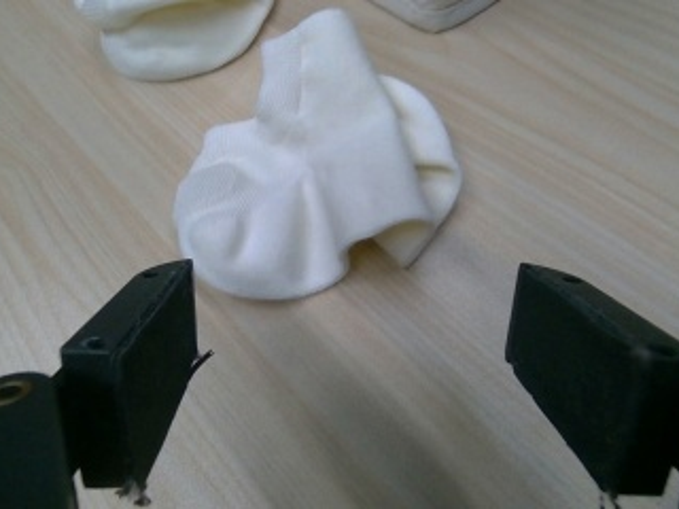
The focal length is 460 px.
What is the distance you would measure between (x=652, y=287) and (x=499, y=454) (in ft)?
0.22

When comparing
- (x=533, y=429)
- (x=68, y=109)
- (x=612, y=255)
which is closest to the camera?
(x=533, y=429)

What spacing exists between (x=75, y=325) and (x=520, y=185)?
0.505 ft

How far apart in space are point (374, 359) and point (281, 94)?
0.09 meters

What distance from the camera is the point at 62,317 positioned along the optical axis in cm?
14.7

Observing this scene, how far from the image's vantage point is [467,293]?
0.463 ft

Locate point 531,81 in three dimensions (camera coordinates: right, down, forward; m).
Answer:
(0.071, -0.064, 0.176)

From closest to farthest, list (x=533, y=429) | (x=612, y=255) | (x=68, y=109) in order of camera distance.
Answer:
(x=533, y=429)
(x=612, y=255)
(x=68, y=109)

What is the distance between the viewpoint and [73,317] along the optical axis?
0.15 meters

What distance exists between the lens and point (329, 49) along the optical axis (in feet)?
0.49

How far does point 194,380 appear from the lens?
13.4 cm

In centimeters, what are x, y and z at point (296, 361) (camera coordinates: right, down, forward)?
(-1.3, 3.2, 13.6)

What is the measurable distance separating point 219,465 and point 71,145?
0.14 metres

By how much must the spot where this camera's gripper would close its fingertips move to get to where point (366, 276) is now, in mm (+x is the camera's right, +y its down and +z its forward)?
(7, 0, 33)

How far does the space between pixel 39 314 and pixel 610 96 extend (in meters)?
0.21

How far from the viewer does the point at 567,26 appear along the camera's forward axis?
0.19 m

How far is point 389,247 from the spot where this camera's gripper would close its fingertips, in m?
0.04

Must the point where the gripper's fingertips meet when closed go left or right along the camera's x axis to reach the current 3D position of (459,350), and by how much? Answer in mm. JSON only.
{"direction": "right", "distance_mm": 33}

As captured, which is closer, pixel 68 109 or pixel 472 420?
pixel 472 420

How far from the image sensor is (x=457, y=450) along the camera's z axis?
0.12 metres

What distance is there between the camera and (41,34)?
21.3 cm

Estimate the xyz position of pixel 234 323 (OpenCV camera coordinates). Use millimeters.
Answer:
(-33, 22, 142)

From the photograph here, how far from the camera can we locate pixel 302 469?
12.3 cm

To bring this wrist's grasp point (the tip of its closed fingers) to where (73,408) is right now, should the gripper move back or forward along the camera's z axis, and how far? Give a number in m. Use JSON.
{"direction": "back", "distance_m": 0.052}

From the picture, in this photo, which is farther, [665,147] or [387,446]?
[665,147]

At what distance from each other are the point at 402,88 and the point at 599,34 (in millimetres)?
86

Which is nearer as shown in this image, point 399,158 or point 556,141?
point 399,158
